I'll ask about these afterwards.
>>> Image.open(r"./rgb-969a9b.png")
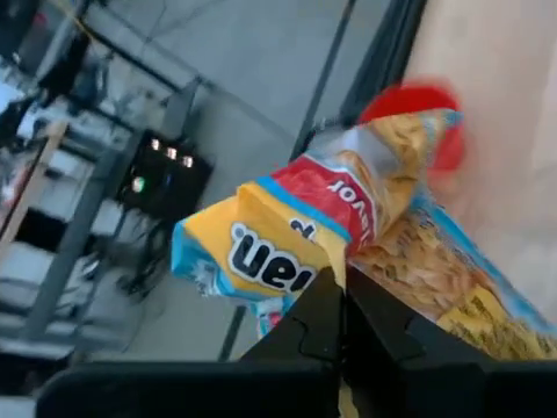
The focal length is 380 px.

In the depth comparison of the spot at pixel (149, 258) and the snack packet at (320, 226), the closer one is the snack packet at (320, 226).
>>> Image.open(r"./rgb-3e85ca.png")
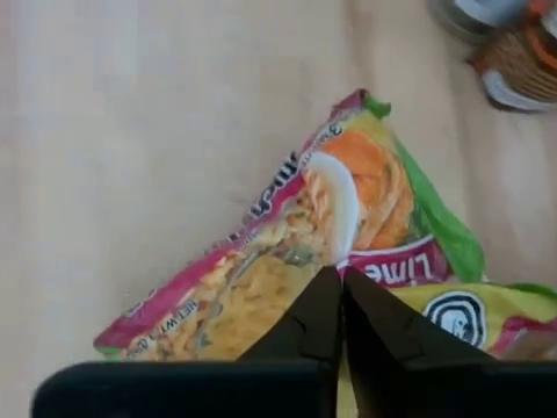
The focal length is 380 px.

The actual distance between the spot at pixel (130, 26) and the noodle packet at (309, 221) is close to 0.113 m.
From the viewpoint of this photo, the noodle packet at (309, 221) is 0.122 m away.
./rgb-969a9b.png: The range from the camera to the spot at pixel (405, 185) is 0.130 m.
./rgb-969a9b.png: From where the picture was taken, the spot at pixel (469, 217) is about 0.328 m away.
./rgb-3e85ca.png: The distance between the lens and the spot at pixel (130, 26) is 0.159 m.
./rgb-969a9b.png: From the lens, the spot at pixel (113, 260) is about 2.496 m away.
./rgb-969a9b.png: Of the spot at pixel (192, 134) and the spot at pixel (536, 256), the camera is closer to the spot at pixel (536, 256).
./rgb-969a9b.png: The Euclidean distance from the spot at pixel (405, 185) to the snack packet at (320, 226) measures 0.042 m.
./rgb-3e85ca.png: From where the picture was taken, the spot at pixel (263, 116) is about 0.161 m away.
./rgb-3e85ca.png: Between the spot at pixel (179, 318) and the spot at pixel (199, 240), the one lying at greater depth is the spot at pixel (199, 240).
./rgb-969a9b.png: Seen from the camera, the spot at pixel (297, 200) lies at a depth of 0.110 m.
